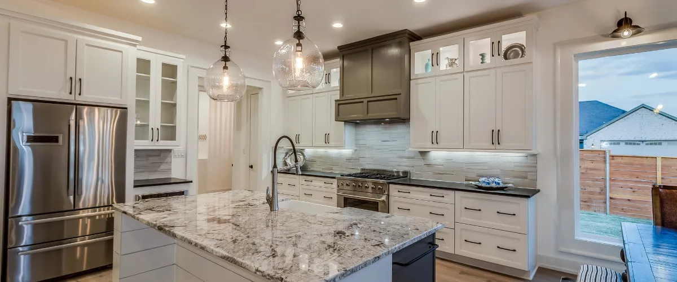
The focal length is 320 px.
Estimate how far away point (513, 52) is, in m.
3.389
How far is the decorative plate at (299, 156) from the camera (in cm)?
537.5
